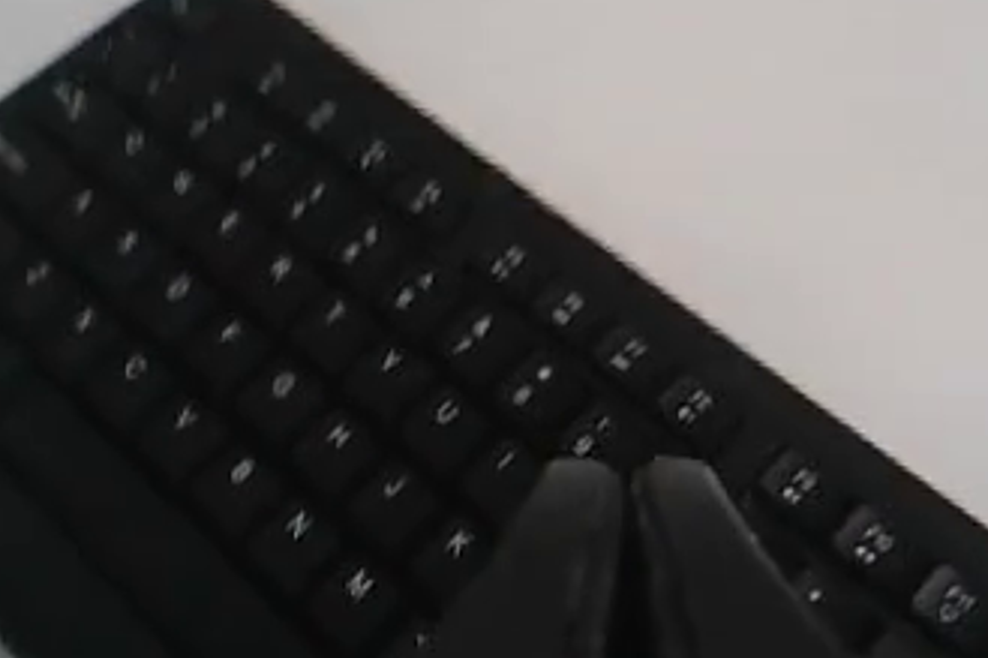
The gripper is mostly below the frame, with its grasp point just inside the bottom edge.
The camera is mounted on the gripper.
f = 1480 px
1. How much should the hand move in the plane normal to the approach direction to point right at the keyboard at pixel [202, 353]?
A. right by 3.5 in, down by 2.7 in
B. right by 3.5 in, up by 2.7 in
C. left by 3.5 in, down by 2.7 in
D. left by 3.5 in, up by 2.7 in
C.
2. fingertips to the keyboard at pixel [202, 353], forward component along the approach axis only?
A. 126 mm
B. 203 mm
B.
